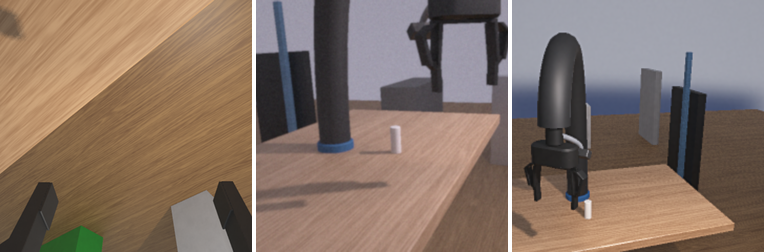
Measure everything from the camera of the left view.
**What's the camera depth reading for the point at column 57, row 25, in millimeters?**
Approximately 234 millimeters

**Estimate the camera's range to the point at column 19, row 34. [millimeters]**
Approximately 241 millimeters

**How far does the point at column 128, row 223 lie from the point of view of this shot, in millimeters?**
Approximately 1704 millimeters

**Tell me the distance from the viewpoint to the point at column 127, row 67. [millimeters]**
Approximately 259 millimeters

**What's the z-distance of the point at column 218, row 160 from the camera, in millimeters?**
Approximately 1279 millimeters

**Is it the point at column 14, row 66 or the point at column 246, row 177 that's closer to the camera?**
The point at column 14, row 66

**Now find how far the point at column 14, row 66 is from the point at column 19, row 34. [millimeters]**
Approximately 40 millimeters

